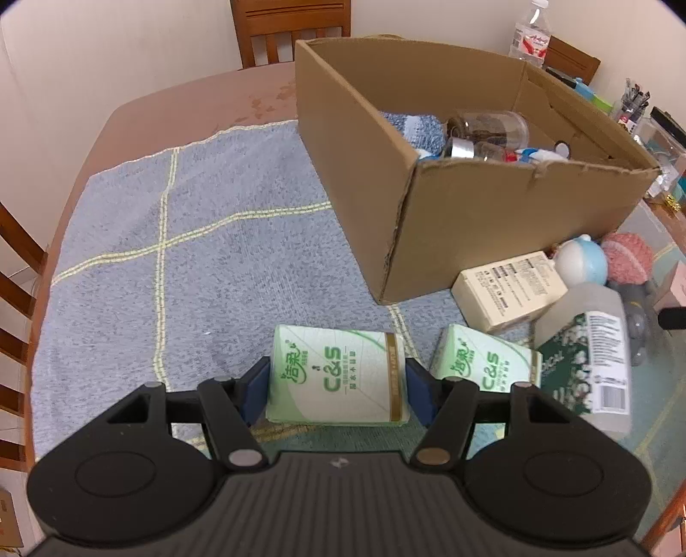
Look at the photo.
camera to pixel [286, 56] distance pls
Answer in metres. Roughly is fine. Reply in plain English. The distance from the camera to pixel [286, 56] is 0.81 metres.
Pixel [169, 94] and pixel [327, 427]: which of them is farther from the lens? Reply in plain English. Between pixel [169, 94] and pixel [327, 427], the object deeper in the scene is pixel [169, 94].
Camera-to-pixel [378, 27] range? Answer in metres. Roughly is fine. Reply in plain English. The z-distance from the camera to pixel [378, 27] is 0.83 metres.
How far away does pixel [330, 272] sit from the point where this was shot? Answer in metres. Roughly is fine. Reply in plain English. In this image, the depth of pixel [330, 272] is roughly 0.20 metres.
